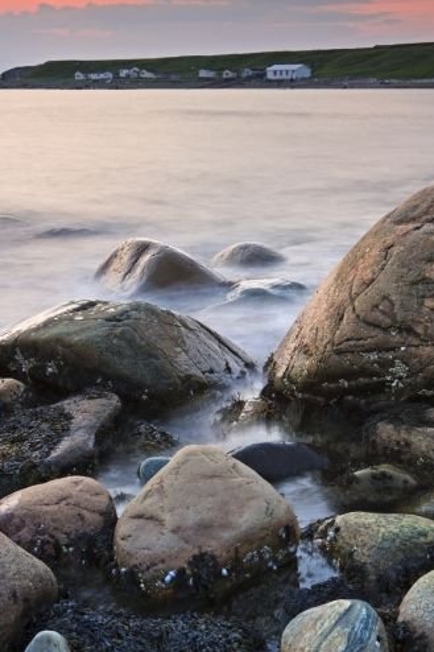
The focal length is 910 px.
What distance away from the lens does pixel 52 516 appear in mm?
5599

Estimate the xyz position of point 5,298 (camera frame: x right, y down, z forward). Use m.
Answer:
(-3.21, -0.41, 13.87)

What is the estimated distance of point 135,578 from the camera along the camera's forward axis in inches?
208

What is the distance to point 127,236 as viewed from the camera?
801 inches

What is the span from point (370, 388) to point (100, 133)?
1858 inches

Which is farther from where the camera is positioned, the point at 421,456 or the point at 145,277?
the point at 145,277

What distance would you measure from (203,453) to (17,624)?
164 cm

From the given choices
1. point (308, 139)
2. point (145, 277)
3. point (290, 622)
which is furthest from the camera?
point (308, 139)

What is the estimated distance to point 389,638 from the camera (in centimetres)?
455

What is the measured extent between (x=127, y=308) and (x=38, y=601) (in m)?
4.29

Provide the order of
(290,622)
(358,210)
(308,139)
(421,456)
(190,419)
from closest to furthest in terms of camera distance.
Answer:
(290,622) < (421,456) < (190,419) < (358,210) < (308,139)

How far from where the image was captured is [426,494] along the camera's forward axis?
6374 mm

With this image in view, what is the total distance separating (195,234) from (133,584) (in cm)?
1532

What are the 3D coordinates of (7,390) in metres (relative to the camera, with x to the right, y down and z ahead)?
(-1.92, 0.59, 8.32)

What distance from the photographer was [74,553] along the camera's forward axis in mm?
5524

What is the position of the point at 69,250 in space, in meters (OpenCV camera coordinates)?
(-2.97, -1.52, 18.31)

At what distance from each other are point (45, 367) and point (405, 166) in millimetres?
29159

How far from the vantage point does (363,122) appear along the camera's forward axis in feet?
195

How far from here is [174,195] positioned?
26.7m

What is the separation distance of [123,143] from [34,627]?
43.0 m

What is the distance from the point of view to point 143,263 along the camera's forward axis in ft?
43.6

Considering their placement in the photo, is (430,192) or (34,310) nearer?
(430,192)

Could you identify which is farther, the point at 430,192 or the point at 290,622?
the point at 430,192
